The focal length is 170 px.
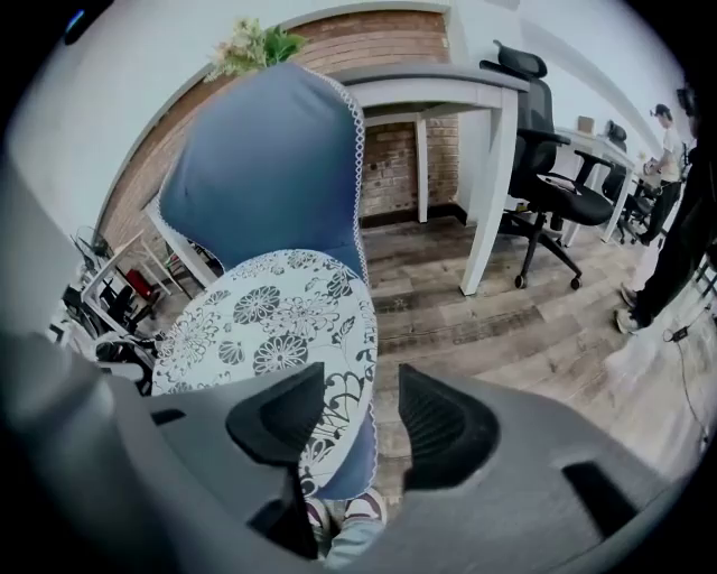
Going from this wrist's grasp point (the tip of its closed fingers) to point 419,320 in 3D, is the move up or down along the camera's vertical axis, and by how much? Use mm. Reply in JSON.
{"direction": "down", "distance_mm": 93}

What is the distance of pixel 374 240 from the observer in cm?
113.8

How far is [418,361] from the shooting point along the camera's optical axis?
55.6 centimetres

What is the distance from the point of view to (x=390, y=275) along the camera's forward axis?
0.875 meters

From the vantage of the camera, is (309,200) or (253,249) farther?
(253,249)

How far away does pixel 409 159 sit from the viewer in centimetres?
94.7

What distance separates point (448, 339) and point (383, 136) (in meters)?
1.174

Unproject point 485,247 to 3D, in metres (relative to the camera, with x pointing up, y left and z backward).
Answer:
(0.128, -0.431, -0.501)

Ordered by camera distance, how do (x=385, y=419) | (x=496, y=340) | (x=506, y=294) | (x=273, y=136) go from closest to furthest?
(x=273, y=136)
(x=385, y=419)
(x=496, y=340)
(x=506, y=294)

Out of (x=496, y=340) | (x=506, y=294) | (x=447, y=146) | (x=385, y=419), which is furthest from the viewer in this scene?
(x=447, y=146)

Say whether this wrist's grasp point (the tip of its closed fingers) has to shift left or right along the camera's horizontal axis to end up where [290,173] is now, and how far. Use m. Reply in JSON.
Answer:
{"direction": "left", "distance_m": 0.103}

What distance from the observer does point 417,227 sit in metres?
1.157

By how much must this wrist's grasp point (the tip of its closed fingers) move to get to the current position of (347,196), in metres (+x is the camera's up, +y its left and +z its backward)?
(0.203, 0.014, -0.165)

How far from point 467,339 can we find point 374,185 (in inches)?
42.10

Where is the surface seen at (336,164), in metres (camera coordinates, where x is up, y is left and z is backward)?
(0.181, 0.035, -0.223)

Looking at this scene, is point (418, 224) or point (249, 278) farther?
point (418, 224)

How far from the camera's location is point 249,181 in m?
0.232

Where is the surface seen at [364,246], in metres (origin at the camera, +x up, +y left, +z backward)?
(0.254, -0.029, -1.109)

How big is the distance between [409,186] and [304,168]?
107.6 cm

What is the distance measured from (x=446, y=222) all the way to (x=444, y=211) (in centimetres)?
11.3

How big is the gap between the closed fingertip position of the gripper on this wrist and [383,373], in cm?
52.7

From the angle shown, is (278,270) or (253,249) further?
(253,249)

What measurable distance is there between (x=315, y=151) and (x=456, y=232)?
1094mm

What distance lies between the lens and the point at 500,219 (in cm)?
42.3

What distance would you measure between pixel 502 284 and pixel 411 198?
0.830 meters

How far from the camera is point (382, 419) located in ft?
1.496

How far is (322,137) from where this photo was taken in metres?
0.193
